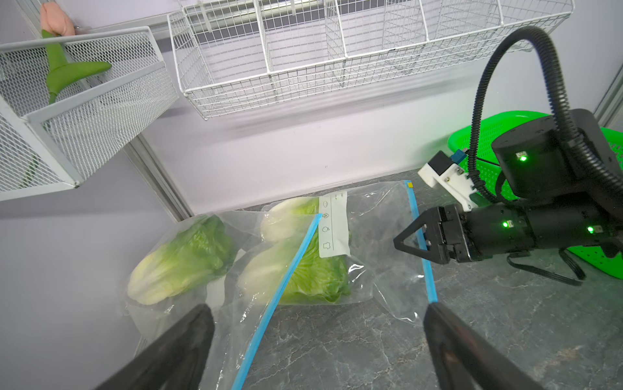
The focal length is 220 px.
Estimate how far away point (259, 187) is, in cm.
62.2
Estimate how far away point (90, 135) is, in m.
0.22
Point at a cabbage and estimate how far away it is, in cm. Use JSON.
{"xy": [191, 260], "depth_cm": 37.8}
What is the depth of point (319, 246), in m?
0.34
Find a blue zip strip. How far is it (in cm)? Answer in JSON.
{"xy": [303, 244], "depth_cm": 33.1}
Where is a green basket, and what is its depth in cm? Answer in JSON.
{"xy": [498, 123], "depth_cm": 53.3}
